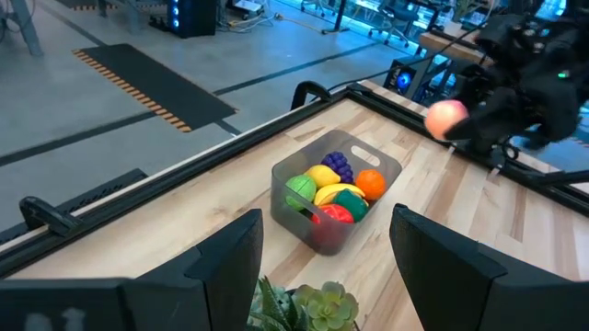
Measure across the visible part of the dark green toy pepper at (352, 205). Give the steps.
True size ≈ 5.0 cm
Opposite edges: (338, 193), (364, 215)
Size in the image = √((364 - 338)² + (215 - 193)²) = 34 px
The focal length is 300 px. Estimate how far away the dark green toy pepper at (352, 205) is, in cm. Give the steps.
Distance from the camera = focal length × true size / size in the image = 300 × 5.0 / 34 = 44.1 cm
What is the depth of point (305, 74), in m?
3.22
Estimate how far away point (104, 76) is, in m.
2.33
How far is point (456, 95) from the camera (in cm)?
39.0
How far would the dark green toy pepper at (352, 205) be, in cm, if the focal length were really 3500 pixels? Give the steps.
Distance from the camera = focal length × true size / size in the image = 3500 × 5.0 / 34 = 514.7 cm
